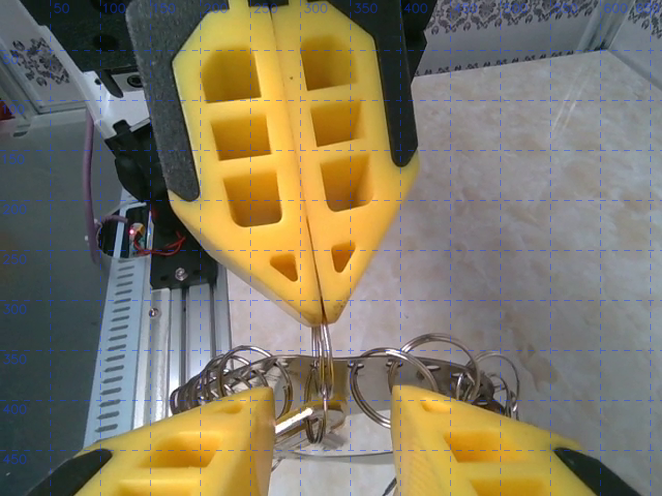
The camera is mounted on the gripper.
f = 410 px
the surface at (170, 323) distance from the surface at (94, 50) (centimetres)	35
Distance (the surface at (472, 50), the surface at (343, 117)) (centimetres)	79
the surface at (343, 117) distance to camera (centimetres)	9
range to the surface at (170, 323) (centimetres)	41
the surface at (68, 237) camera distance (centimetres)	48
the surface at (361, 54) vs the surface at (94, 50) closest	surface at (361, 54)
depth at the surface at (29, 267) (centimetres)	46
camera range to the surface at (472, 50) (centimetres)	75
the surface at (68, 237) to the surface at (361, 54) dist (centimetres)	51
